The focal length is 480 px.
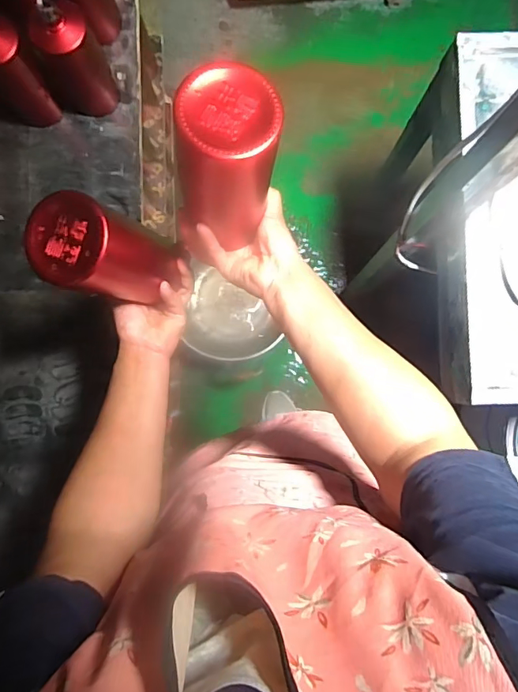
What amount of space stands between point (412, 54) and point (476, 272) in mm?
1174

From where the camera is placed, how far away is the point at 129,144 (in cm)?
85.4

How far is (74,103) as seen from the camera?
82.2 cm

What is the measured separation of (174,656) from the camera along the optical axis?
213 millimetres

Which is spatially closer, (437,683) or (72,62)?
(437,683)

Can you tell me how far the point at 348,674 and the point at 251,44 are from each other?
1657mm

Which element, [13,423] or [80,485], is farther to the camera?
[13,423]

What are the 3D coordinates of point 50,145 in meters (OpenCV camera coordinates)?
(-0.377, -0.361, 0.867)

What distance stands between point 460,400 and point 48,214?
0.61m

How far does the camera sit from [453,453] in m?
0.35

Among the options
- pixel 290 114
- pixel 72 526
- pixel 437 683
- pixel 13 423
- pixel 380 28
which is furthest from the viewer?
pixel 290 114

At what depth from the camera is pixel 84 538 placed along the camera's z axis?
392 millimetres

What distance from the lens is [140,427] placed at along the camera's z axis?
0.49m

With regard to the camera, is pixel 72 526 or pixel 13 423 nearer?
pixel 72 526

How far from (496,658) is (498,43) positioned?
0.79 meters

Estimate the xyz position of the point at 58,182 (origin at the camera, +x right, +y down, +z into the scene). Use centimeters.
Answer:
(-36.4, -29.6, 86.9)

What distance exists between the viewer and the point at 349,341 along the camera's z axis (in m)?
0.44

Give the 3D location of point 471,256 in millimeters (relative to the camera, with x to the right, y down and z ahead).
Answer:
(306, -129, 692)

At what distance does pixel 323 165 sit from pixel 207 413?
2.544ft

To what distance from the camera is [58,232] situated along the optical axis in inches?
16.49

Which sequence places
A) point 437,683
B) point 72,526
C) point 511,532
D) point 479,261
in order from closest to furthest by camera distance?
point 437,683 < point 511,532 < point 72,526 < point 479,261

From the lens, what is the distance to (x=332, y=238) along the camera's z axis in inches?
54.64

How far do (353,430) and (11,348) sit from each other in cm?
68.2
